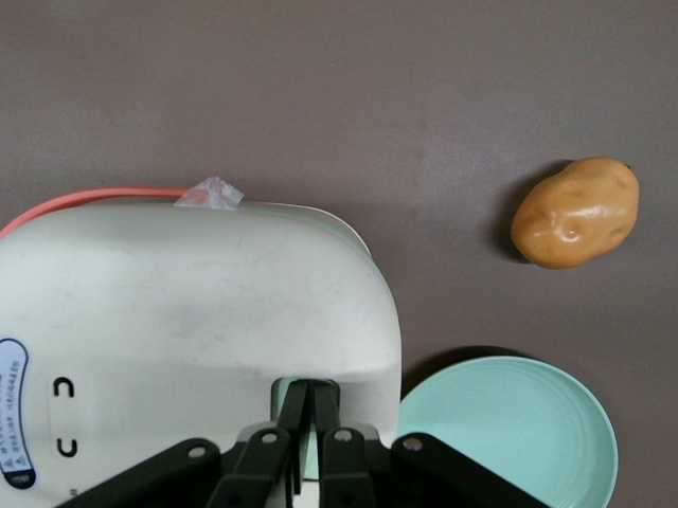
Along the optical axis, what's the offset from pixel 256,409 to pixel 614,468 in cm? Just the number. 17.5
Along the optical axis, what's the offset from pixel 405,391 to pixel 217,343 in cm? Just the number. -20.0
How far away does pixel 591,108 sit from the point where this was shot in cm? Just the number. 31.0
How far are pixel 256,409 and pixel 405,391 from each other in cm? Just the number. 22.2
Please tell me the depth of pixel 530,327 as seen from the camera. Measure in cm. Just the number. 33.8
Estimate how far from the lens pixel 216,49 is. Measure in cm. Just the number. 31.1
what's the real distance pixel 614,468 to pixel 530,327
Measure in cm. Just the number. 13.2
